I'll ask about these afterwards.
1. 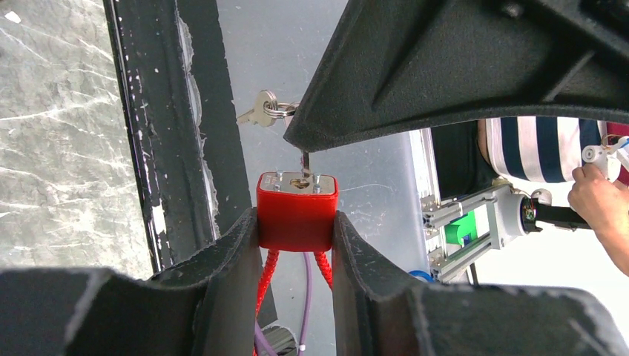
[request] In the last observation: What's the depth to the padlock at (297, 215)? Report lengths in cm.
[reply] 13.1
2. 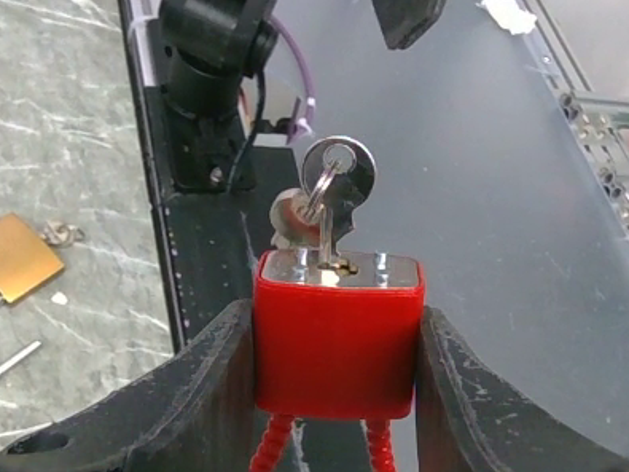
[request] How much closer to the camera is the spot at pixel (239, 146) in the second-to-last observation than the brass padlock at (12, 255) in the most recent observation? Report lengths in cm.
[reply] 8.3
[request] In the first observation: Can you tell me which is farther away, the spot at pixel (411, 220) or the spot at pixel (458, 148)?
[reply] spot at pixel (458, 148)
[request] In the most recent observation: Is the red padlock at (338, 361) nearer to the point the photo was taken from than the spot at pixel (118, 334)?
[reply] yes
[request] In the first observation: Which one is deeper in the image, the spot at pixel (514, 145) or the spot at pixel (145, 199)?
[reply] spot at pixel (514, 145)
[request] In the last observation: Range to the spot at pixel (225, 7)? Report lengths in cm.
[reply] 51.2
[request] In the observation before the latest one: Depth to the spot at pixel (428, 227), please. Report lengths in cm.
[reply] 67.0
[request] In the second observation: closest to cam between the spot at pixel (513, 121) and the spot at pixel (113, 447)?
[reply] spot at pixel (113, 447)
